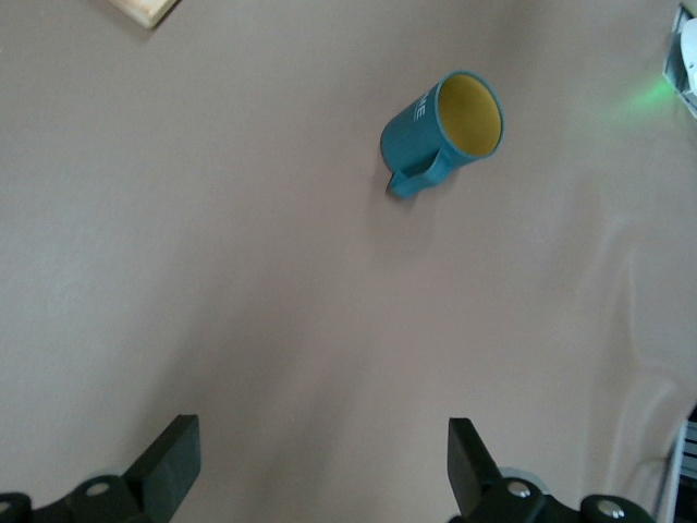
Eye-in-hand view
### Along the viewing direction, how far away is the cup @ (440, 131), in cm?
around 35.4 cm

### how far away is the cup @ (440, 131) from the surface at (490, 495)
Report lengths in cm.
around 30.5 cm

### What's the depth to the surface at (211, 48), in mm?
around 367 mm

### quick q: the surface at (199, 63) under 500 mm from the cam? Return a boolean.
true

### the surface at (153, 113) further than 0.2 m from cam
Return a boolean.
true

